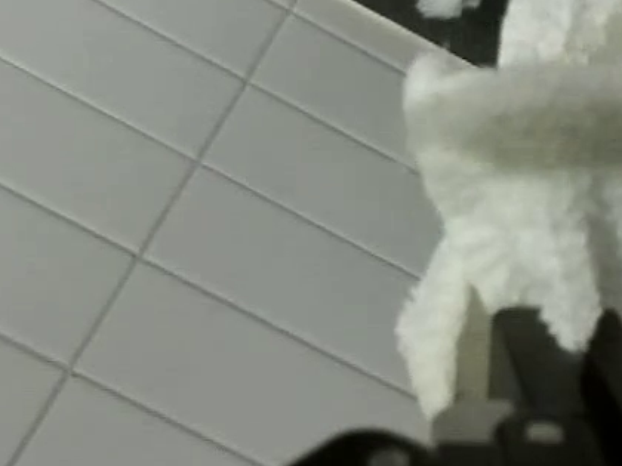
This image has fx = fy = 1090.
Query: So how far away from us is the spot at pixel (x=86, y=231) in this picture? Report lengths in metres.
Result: Approx. 0.543 m
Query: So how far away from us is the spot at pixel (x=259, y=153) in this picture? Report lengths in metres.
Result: Approx. 0.610 m
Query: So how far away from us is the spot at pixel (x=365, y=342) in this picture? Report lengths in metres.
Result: Approx. 0.558 m
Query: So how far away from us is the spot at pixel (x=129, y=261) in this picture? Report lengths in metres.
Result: Approx. 0.541 m
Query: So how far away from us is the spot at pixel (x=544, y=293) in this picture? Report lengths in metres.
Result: Approx. 0.164 m
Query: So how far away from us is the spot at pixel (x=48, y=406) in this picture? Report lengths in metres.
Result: Approx. 0.483 m
